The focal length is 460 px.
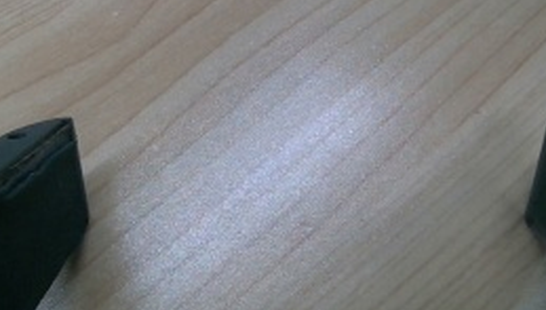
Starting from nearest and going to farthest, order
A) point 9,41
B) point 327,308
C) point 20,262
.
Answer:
point 20,262 < point 327,308 < point 9,41

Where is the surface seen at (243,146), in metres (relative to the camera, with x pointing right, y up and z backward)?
(-0.007, 0.002, -0.103)

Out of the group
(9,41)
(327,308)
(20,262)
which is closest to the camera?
(20,262)

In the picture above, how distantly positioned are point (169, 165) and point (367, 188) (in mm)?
44

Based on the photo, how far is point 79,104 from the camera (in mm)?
107

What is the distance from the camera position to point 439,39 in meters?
0.115

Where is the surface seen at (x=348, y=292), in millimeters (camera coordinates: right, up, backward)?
(15, -28, -92)

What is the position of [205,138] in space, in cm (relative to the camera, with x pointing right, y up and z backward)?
(-1.5, 0.4, -10.4)

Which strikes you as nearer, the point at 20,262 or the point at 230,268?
the point at 20,262

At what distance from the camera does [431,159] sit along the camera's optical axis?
0.103 m

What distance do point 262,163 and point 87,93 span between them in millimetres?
45

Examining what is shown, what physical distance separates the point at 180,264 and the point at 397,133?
5.6cm

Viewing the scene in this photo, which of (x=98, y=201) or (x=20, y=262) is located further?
(x=98, y=201)

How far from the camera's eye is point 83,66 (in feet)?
0.362

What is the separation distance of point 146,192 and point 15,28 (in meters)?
0.057

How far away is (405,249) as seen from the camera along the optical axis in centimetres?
9.6

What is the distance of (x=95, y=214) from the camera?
0.320 ft

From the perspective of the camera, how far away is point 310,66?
0.111 meters

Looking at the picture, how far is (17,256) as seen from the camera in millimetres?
65

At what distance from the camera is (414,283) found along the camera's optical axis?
0.093 m

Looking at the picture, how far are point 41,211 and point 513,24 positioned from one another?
116 mm

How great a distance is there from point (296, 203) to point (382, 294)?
0.025m
